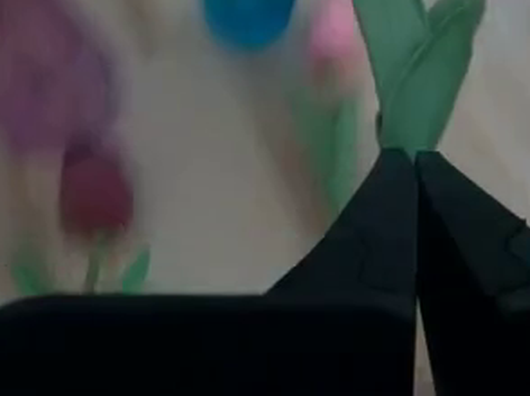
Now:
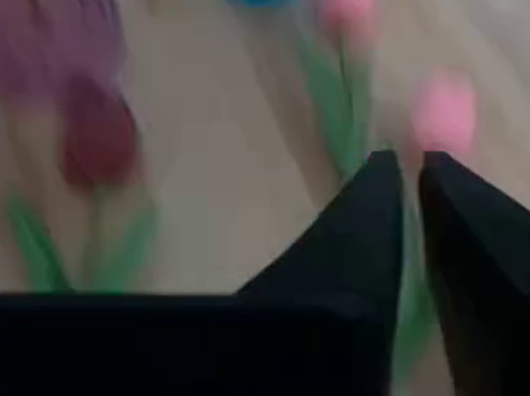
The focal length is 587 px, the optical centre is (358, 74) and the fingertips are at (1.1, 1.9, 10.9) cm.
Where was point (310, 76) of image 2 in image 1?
[298, 118]
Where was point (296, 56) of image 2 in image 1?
[284, 99]
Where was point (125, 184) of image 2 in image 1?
[123, 232]
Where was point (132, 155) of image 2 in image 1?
[127, 206]
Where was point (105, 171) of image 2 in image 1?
[101, 223]
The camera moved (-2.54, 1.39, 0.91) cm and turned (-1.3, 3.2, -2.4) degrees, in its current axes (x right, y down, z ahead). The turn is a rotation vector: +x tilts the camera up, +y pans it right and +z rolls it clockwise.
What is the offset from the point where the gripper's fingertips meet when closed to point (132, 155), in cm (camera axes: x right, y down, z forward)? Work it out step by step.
In image 1: (127, 206)
Lens distortion: small
Without the rotation = (127, 206) rotated by (1.3, -3.2, 2.4) degrees = (84, 184)
Parallax in x = 84 - 132 = -48 px
Pixels from centre = 84 - 358 = -274 px
Depth = (focal length · move right - pixels from centre · move ahead) / parallax = (587 · (-2.54) - (-274) · 0.91) / (-48) = (-1490.98 - (-249.34)) / (-48) = -1241.64 / (-48) = 25.9 cm
Right of the camera = (x - centre x) · depth / focal length = (132 - 358) · 25.9 / 587 = -10.0 cm
Down from the camera = (y - centre y) · depth / focal length = (155 - 74) · 25.9 / 587 = 3.6 cm
Offset = (right, down, depth) - fingertips = (-10.0, 3.6, 25.9) - (1.1, 1.9, 10.9) = (-11.1, 1.7, 15.0) cm
Between the fingers? no
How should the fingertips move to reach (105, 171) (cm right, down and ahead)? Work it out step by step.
In image 1: (101, 223)
Lens distortion: small
Without the rotation = (101, 223) rotated by (1.3, -3.2, 2.4) degrees = (56, 201)
Parallax in x = 56 - 105 = -49 px
Pixels from centre = 56 - 358 = -302 px
Depth = (focal length · move right - pixels from centre · move ahead) / parallax = (587 · (-2.54) - (-302) · 0.91) / (-49) = (-1490.98 - (-274.82)) / (-49) = -1216.16 / (-49) = 24.8 cm
Right of the camera = (x - centre x) · depth / focal length = (105 - 358) · 24.8 / 587 = -10.7 cm
Down from the camera = (y - centre y) · depth / focal length = (171 - 74) · 24.8 / 587 = 4.1 cm
Offset = (right, down, depth) - fingertips = (-10.7, 4.1, 24.8) - (1.1, 1.9, 10.9) = (-11.8, 2.2, 13.9) cm
Between the fingers? no
